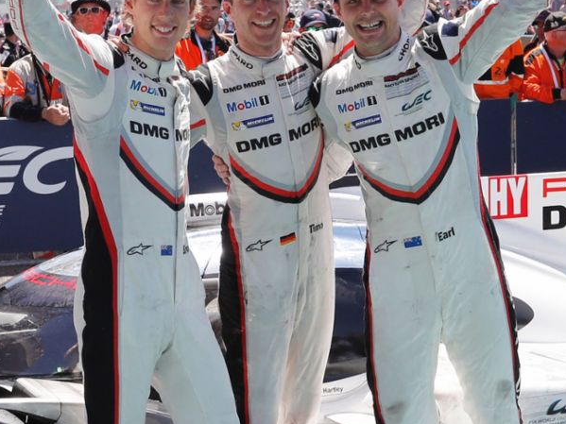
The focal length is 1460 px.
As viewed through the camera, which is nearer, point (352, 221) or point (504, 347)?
point (504, 347)

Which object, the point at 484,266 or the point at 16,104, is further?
the point at 16,104

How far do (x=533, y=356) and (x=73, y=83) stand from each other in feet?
5.83

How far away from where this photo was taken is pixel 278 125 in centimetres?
420

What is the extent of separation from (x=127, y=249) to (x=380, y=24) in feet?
3.33

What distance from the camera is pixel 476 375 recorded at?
163 inches

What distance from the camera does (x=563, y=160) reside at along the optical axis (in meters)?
10.6

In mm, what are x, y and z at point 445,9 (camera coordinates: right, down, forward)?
(3733, -4625, 33634)

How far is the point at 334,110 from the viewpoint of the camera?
4220 mm

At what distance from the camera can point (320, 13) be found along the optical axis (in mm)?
13719

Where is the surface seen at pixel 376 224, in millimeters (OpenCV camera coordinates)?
(270, 36, 4196)

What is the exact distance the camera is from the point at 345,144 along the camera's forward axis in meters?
4.25

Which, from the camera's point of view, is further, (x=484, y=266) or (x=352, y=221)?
(x=352, y=221)

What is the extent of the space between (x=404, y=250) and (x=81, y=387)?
1.01 m

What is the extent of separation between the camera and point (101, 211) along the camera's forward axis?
3.81m

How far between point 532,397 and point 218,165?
3.81 feet

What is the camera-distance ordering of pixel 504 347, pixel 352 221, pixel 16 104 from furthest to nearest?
pixel 16 104
pixel 352 221
pixel 504 347

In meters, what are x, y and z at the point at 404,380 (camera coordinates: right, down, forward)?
(0.34, 0.48, 4.10)

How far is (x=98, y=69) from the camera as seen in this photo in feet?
12.5

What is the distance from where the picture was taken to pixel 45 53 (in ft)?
12.1

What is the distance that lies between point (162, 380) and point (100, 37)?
3.05ft

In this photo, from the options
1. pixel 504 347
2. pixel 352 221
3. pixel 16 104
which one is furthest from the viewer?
pixel 16 104

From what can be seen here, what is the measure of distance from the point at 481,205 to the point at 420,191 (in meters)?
0.21
